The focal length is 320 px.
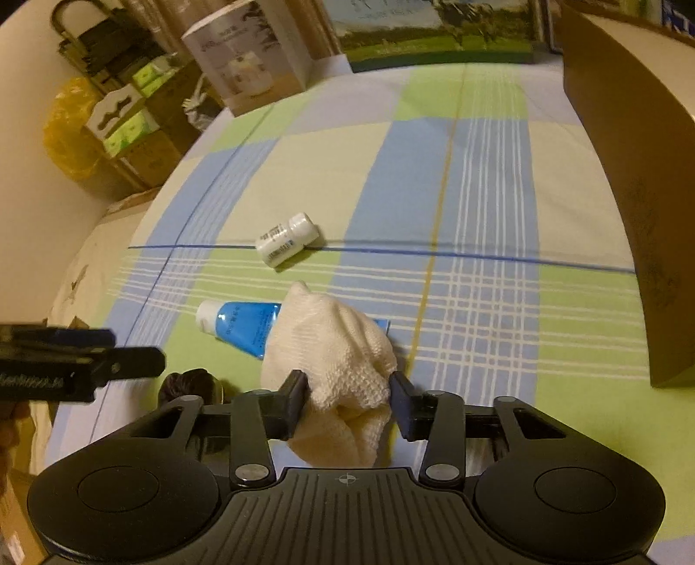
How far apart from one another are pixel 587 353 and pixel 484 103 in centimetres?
27.9

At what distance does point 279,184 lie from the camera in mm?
319

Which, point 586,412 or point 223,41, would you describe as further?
point 223,41

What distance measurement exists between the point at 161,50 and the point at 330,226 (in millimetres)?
1937

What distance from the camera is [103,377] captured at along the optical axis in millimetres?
136

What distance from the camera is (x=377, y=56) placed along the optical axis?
0.37 m

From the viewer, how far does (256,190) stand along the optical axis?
329mm

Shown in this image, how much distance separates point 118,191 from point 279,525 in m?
1.68

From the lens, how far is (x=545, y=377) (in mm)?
154

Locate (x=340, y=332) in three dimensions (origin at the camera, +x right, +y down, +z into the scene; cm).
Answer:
(-0.3, 1.3, 13.9)

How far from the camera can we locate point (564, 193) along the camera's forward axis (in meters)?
0.20

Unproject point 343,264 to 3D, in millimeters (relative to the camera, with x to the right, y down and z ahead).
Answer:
(-3, -27, 240)

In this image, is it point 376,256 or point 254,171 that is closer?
point 376,256

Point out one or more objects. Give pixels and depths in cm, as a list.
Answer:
- white cloth (339, 347): 13.4 cm
- white cap (208, 316): 22.5 cm

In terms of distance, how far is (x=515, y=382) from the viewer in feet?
0.52

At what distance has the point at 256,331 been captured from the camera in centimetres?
21.7

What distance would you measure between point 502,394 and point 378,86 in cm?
39.7

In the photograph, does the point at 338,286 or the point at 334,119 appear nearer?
the point at 338,286
